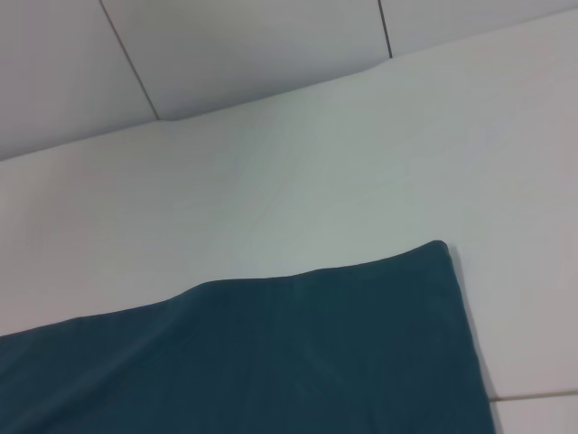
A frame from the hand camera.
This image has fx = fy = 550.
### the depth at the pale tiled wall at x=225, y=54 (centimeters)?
79.5 cm.

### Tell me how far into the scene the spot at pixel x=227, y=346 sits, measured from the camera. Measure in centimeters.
42.7 cm.

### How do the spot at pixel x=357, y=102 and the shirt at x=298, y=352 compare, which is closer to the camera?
The shirt at x=298, y=352.

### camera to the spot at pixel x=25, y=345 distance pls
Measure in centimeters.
51.4 cm.

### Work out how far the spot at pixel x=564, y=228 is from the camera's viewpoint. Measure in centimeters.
41.4 cm.

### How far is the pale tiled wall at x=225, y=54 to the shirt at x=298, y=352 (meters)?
0.529 m.

